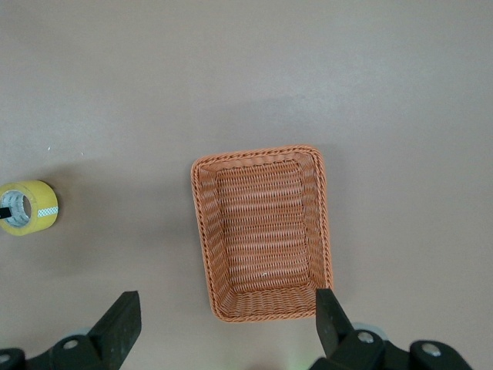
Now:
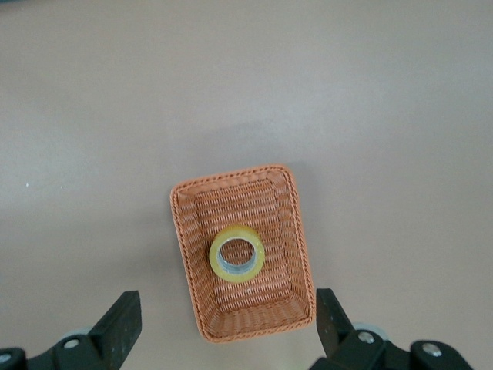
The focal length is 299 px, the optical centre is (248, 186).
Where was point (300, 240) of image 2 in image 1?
[323, 227]
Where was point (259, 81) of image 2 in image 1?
[293, 53]
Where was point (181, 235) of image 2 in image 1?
[199, 212]
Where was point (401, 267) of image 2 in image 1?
[429, 265]
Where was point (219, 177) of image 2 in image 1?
[244, 155]
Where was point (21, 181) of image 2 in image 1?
[44, 144]
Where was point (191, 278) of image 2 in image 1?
[207, 256]
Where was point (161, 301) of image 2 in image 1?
[175, 276]
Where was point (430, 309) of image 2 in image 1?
[455, 311]
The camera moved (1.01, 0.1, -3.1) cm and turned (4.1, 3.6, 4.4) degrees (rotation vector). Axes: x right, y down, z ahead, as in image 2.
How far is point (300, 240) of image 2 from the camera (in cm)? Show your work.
Same point in image 1: (323, 227)
Lens distortion: small
With the camera's turn undone = (323, 227) rotated by (-4.1, -3.6, -4.4) degrees = (308, 243)
Parallax in x = 308 - 300 = 8 px, too small to triangulate
Estimated depth ≈ 58.6 cm
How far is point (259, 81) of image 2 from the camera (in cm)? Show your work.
Same point in image 1: (293, 53)
Lens distortion: small
With the camera's turn undone = (293, 53) rotated by (-4.1, -3.6, -4.4) degrees = (264, 76)
Parallax in x = 264 - 259 = 5 px, too small to triangulate
Estimated depth ≈ 61.1 cm
